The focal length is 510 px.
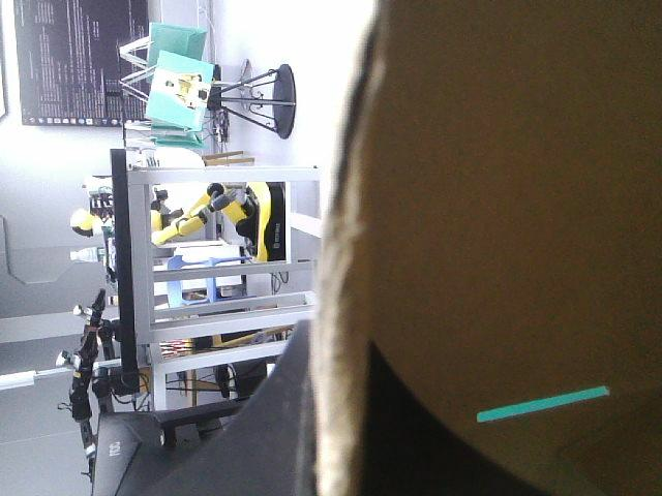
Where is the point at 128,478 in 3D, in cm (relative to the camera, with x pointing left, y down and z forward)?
(60.1, 78.2, 157.0)

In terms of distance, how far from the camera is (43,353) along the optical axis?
15.196 feet

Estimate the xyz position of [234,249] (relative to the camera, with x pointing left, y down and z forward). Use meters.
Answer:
(0.910, 0.270, 5.036)

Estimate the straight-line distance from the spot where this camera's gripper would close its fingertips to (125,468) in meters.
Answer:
1.77

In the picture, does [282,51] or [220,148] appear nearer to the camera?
[282,51]

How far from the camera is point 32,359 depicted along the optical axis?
4.56 metres

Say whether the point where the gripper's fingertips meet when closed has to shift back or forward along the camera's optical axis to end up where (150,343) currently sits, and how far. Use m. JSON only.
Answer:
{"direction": "forward", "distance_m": 2.048}

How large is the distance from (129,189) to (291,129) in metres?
1.95

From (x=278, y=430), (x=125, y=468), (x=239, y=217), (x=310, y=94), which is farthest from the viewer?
(x=239, y=217)

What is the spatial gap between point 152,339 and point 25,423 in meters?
2.50

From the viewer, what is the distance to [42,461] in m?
3.57

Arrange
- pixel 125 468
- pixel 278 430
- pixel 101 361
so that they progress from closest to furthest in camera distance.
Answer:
pixel 278 430, pixel 125 468, pixel 101 361

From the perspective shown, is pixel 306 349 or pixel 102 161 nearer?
pixel 306 349

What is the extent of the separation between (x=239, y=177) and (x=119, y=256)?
21.28 inches

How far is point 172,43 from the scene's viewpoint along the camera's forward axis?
3.38 m

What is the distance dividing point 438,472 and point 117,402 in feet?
8.13

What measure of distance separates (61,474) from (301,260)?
216.7 cm

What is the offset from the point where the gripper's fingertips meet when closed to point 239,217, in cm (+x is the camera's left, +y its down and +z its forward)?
(79.0, -7.4, 449.8)

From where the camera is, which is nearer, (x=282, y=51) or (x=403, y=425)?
(x=403, y=425)

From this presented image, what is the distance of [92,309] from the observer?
2807mm

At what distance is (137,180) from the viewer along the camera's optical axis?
1.94 m

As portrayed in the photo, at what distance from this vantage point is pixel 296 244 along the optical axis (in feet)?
12.43

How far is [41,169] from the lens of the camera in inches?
186.76

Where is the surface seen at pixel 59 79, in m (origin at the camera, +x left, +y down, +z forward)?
(2.510, -1.349, 4.856)

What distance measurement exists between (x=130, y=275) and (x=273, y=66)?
249.3cm

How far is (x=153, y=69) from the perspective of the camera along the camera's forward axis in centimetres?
339.1

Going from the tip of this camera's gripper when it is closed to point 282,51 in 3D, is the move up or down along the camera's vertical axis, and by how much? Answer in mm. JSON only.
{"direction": "up", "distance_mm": 1289}
